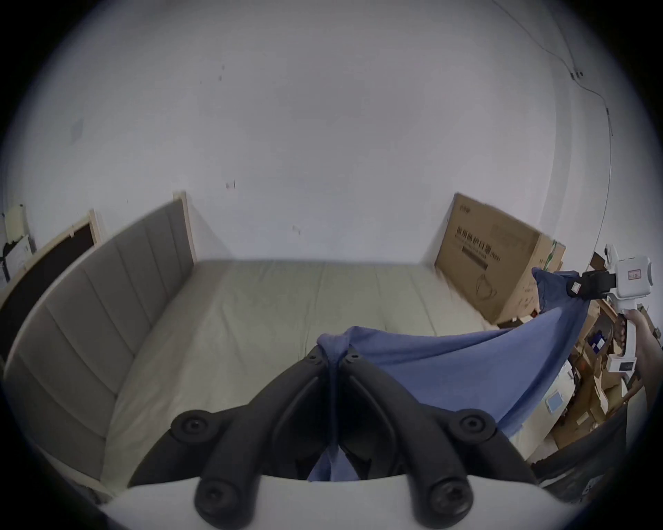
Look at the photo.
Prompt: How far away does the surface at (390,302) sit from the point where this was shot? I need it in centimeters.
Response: Estimated at 82.8 centimeters.

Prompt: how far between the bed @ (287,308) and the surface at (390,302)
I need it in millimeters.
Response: Around 438 millimeters, point to point.

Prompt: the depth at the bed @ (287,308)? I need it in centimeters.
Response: That's 72.6 centimeters.

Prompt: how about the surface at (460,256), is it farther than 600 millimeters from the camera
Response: yes

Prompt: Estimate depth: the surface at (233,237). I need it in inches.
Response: Roughly 37.4 inches.

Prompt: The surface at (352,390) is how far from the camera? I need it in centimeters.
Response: Approximately 7.5 centimeters.

